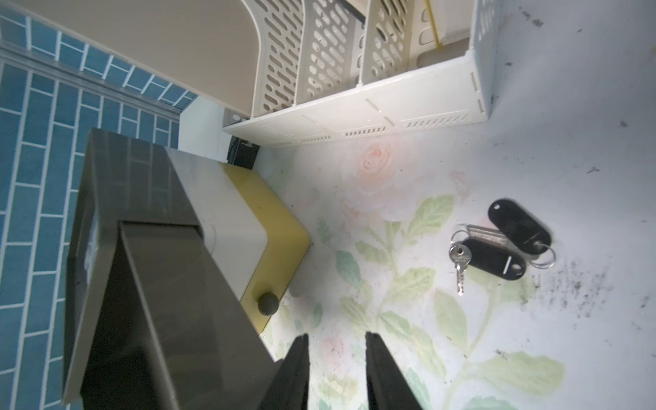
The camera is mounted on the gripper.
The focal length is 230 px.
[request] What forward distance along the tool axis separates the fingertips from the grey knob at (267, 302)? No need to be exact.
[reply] About 17 centimetres along the axis.
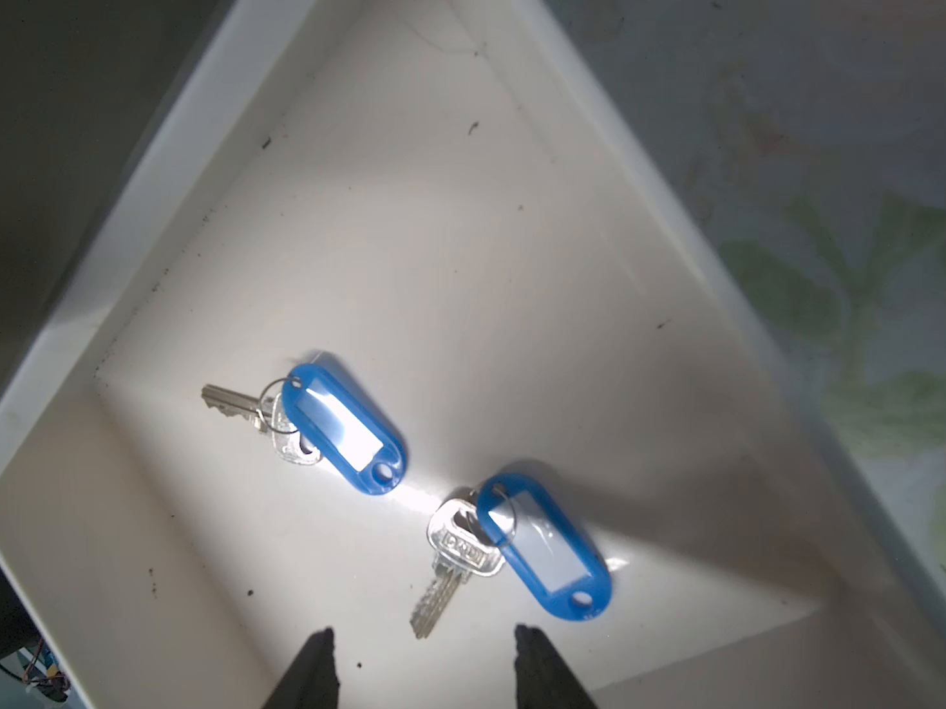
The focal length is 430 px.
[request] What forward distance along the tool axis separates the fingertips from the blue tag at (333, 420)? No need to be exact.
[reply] About 6 centimetres along the axis.
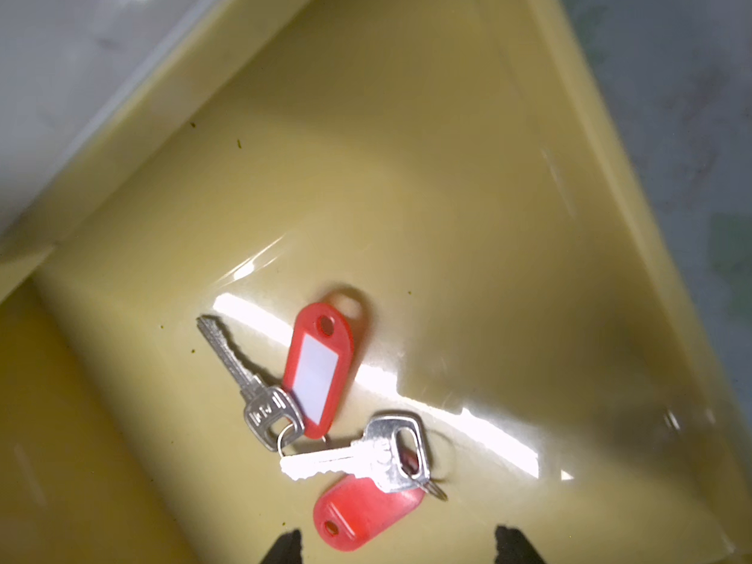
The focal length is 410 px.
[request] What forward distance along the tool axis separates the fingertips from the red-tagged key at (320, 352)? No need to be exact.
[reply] About 5 centimetres along the axis.
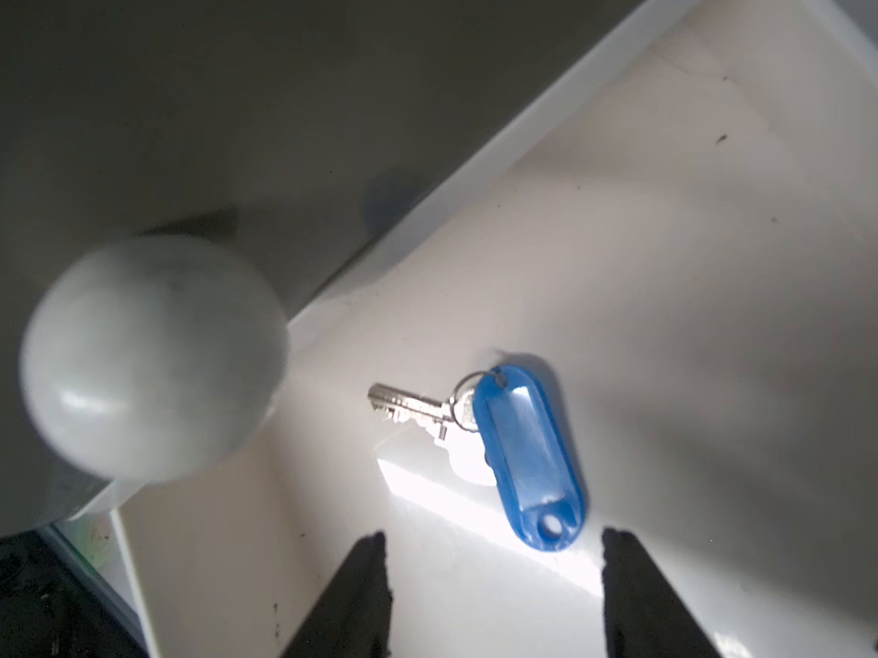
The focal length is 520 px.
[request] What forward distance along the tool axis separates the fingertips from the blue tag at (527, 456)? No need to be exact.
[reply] About 4 centimetres along the axis.
